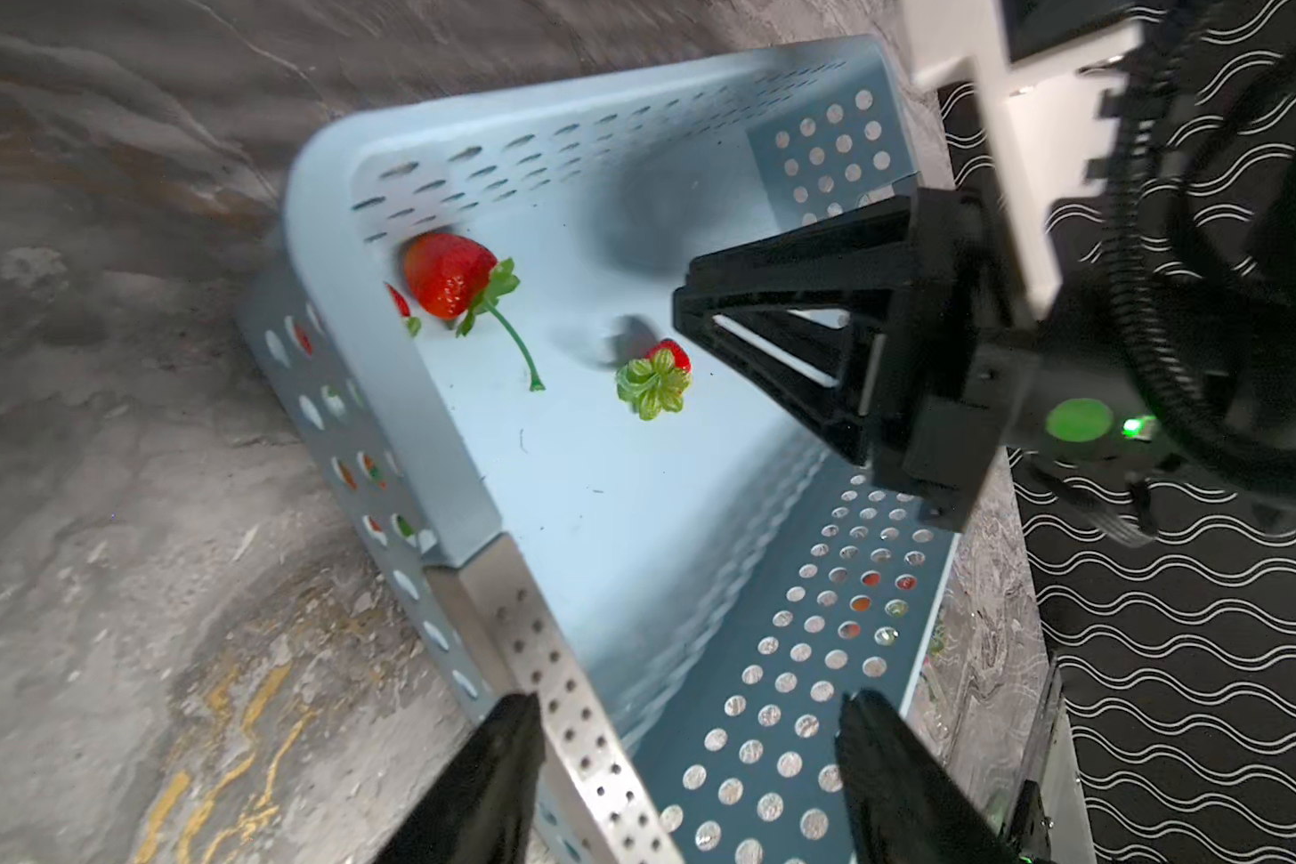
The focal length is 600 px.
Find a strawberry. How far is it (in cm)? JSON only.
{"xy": [457, 279], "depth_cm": 17.7}
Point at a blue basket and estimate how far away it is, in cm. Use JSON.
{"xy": [653, 569], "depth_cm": 24.2}
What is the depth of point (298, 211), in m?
0.084
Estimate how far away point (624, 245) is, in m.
0.252
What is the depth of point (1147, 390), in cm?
15.9
